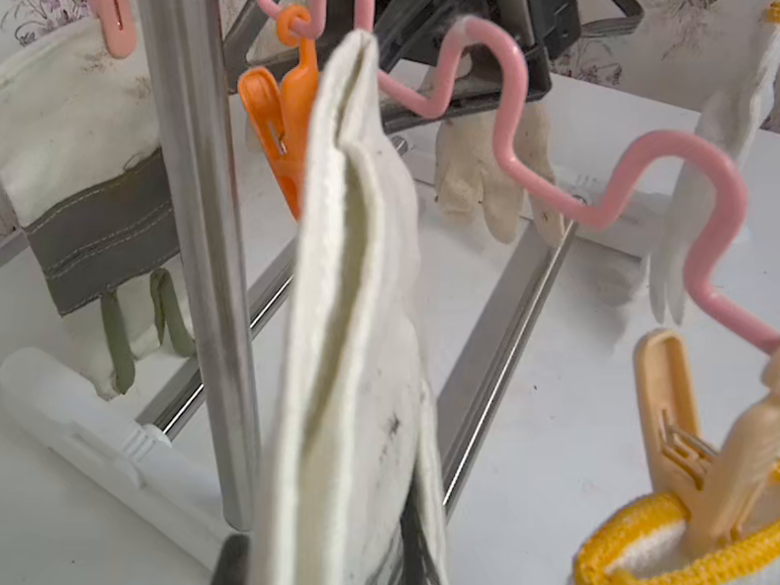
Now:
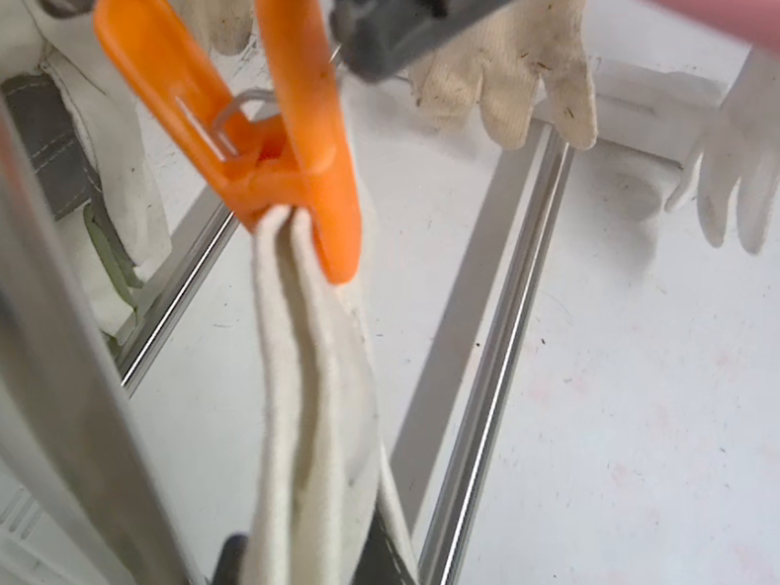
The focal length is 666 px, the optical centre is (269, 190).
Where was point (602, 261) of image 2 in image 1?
[587, 335]
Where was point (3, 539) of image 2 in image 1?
[123, 462]
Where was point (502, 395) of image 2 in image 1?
[498, 422]
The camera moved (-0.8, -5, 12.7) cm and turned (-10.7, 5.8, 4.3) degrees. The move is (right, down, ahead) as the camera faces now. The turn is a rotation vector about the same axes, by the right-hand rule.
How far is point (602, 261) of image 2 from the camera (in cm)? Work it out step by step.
In image 1: (587, 335)
Lens distortion: small, but non-square pixels can throw off triangulation
Depth by eye ≈ 38.5 cm
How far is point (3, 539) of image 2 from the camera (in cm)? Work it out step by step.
In image 1: (123, 462)
Lens distortion: small, but non-square pixels can throw off triangulation
Depth by eye ≈ 26.7 cm
